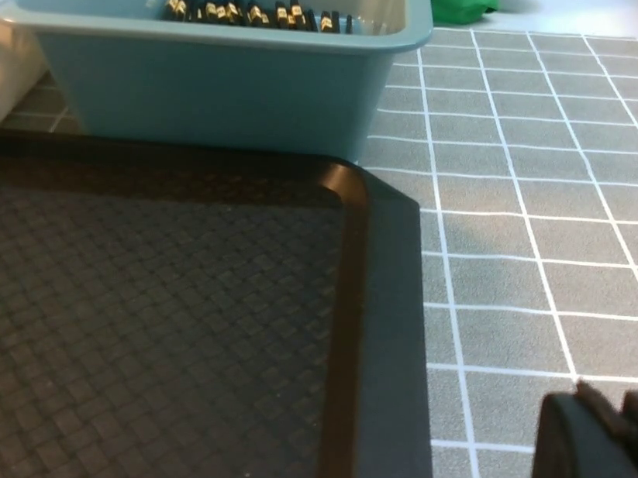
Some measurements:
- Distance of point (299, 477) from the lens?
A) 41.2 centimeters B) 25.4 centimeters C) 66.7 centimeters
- B
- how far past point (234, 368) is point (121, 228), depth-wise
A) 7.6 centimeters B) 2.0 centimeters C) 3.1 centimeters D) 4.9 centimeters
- A
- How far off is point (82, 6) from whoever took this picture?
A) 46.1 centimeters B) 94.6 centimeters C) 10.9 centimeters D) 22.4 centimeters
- A
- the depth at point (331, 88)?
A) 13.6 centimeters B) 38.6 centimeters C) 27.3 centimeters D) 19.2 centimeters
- B
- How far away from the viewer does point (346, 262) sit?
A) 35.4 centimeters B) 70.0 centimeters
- A
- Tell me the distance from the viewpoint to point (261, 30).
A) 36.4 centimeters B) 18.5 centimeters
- A
